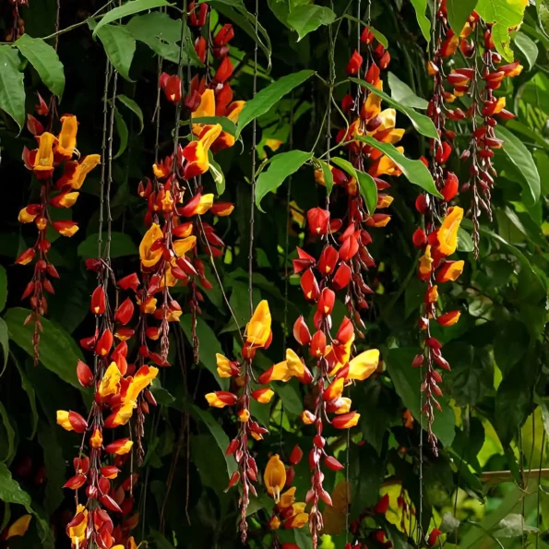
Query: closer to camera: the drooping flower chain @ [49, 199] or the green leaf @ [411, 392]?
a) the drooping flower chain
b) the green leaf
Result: a
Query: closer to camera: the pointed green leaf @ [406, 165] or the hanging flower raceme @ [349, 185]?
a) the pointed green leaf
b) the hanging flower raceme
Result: a
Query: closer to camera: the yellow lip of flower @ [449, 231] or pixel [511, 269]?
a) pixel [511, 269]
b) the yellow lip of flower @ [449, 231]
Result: b
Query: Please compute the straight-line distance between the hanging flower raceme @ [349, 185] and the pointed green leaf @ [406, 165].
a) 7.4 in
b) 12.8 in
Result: a
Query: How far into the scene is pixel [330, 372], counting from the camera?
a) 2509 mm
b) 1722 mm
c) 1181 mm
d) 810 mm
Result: c
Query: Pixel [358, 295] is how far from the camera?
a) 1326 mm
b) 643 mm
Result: a
